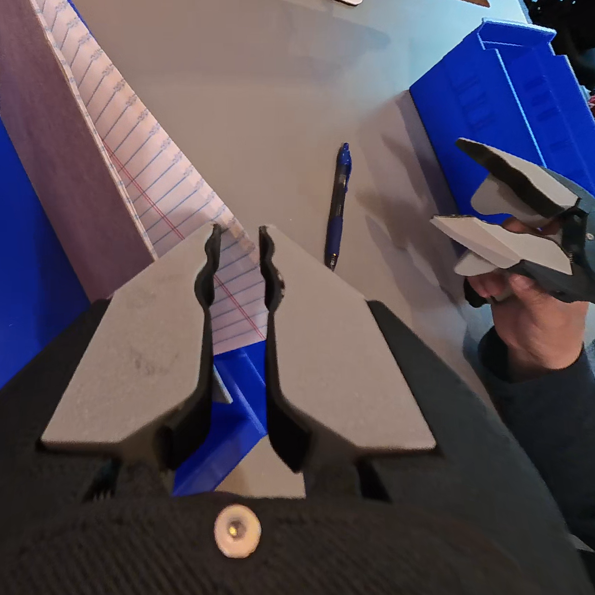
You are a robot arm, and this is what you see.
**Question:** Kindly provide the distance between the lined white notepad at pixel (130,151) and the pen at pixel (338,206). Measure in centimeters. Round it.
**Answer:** 24 cm

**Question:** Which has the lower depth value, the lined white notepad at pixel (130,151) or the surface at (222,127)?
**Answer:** the lined white notepad at pixel (130,151)

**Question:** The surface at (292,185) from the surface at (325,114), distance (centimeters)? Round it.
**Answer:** 10 cm

